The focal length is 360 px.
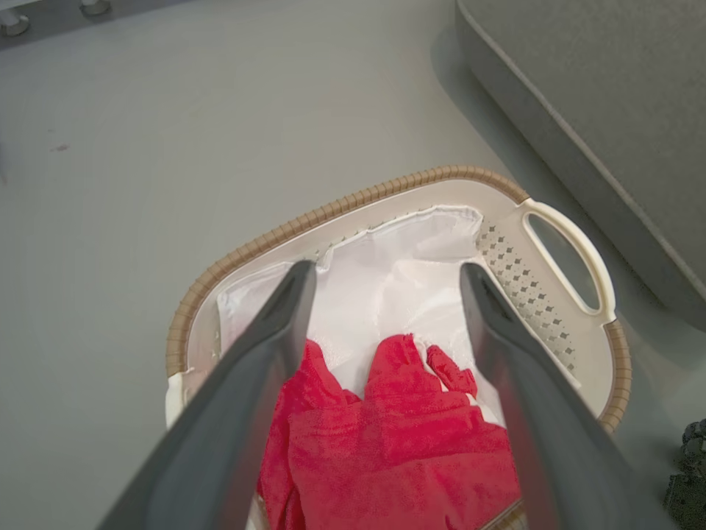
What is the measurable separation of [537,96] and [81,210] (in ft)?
1.694

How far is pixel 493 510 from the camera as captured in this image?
213mm

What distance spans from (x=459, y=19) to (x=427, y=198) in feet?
0.942

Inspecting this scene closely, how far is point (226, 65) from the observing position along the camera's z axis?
0.482 metres

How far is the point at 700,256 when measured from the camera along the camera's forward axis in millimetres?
311

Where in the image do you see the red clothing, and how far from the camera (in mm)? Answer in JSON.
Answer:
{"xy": [391, 441], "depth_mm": 245}

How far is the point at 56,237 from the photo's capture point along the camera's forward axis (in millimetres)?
384

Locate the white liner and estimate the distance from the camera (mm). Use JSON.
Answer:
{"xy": [391, 286], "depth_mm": 360}

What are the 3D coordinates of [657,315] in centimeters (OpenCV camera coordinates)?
(40.2, 6.7, 43.9)

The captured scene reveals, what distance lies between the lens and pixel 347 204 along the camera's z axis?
0.873 ft

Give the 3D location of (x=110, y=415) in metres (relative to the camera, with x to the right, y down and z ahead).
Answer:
(-0.221, 0.138, 0.340)

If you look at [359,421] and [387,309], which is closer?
[359,421]

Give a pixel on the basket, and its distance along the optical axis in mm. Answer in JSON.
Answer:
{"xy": [347, 202], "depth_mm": 266}

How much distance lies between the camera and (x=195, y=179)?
423mm

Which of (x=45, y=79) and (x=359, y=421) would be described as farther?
(x=45, y=79)

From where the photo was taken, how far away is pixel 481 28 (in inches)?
15.77

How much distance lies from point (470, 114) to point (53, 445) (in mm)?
608

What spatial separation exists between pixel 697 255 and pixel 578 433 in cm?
39.0

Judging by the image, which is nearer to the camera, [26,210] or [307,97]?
[26,210]

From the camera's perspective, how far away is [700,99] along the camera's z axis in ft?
0.834
